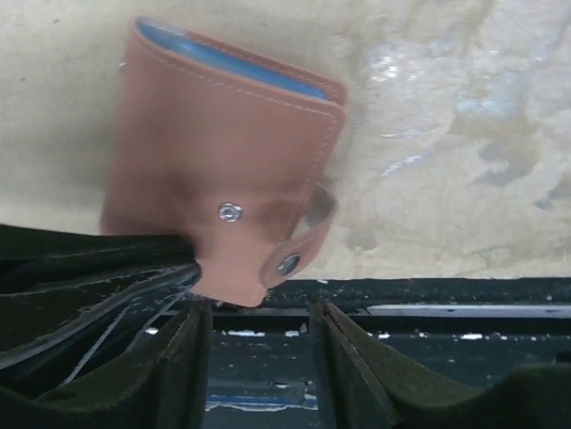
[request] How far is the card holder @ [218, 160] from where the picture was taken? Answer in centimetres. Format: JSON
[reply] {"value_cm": 15.8}
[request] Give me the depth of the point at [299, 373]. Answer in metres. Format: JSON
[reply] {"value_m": 0.259}
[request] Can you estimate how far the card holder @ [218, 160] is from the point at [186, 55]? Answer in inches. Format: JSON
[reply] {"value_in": 1.4}
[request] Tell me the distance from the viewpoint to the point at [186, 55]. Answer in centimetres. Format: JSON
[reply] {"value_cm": 14.3}
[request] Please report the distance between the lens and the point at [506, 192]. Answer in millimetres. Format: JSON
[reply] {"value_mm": 185}
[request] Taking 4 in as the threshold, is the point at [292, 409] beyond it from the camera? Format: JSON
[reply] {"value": true}
